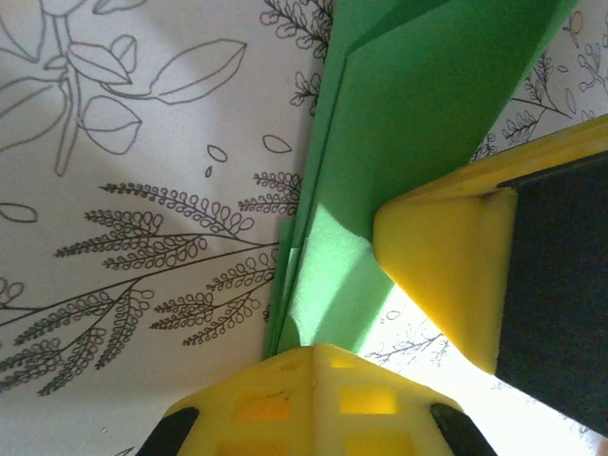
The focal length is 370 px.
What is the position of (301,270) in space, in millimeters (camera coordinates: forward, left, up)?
(87, 1, -10)

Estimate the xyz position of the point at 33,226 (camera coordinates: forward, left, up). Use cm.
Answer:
(6.1, 4.6, 0.0)

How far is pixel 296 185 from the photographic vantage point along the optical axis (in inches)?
3.31

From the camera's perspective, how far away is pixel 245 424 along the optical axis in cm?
5.9

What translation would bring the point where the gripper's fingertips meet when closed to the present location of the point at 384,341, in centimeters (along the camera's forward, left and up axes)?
(1.5, -2.1, 0.1)

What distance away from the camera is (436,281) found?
0.07 m

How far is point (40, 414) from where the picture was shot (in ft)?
0.22

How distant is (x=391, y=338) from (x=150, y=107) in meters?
0.09

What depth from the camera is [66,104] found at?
0.197 feet

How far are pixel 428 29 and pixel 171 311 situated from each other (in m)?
0.09

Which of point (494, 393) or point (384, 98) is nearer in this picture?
point (384, 98)

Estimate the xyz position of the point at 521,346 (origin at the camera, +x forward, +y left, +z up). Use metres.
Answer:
(0.064, -0.037, -0.020)

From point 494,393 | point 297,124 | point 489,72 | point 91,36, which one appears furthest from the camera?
point 494,393

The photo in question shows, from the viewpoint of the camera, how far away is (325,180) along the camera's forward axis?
3.33 inches

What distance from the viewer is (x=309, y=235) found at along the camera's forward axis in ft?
0.28

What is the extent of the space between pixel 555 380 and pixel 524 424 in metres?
0.14

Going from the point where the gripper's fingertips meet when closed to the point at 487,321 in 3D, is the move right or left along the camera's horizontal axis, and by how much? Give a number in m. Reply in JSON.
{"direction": "right", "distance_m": 0.031}

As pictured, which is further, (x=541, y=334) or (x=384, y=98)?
(x=384, y=98)

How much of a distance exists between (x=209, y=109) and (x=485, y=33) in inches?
3.17

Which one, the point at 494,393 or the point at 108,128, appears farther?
the point at 494,393

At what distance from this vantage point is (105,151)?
6.4 cm

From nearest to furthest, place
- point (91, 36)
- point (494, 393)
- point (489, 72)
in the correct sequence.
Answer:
point (91, 36) → point (489, 72) → point (494, 393)

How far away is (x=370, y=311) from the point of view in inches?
4.00

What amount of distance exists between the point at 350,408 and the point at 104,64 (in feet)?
0.25

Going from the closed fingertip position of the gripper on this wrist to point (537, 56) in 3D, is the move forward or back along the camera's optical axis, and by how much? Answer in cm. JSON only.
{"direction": "forward", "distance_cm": 2.2}

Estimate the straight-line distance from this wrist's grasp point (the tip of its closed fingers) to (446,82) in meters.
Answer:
0.08

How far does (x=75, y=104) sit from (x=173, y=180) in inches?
0.78
